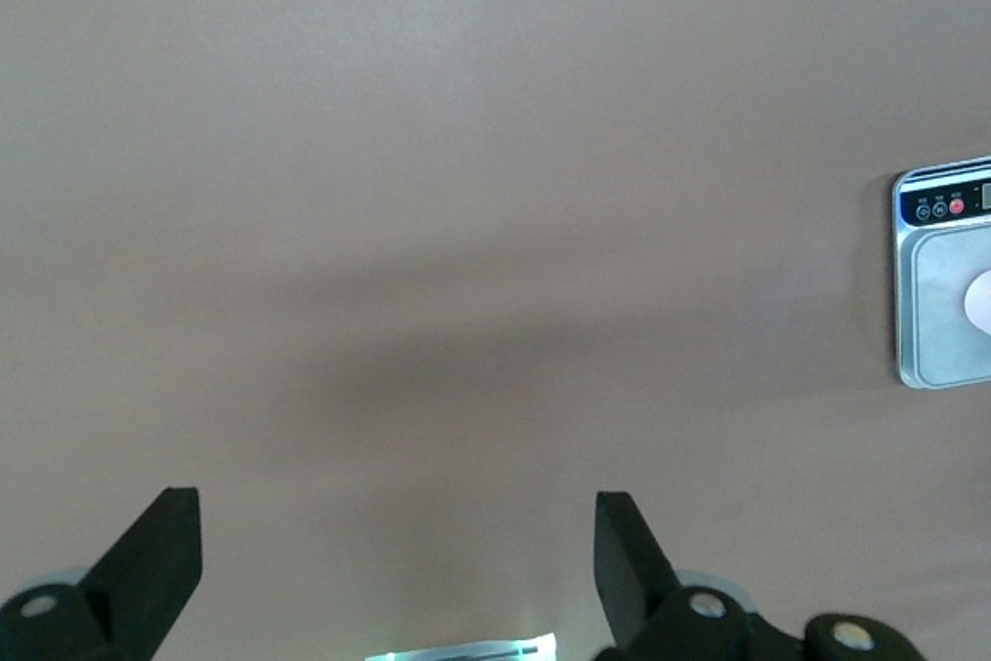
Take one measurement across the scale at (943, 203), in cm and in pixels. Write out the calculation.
Actual size ~ 19.6 cm
Edge pixels: (942, 165), (942, 386)
Size in the image = 386 - 165 = 221 px
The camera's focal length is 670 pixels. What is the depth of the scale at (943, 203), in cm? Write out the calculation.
Depth = focal length * actual size / size in the image = 670 * 19.6 / 221 = 59.4 cm
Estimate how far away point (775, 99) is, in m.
0.57
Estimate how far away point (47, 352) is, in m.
0.59
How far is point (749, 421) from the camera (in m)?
0.63
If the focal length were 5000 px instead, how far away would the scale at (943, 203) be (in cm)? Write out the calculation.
Depth = focal length * actual size / size in the image = 5000 * 19.6 / 221 = 443.4 cm
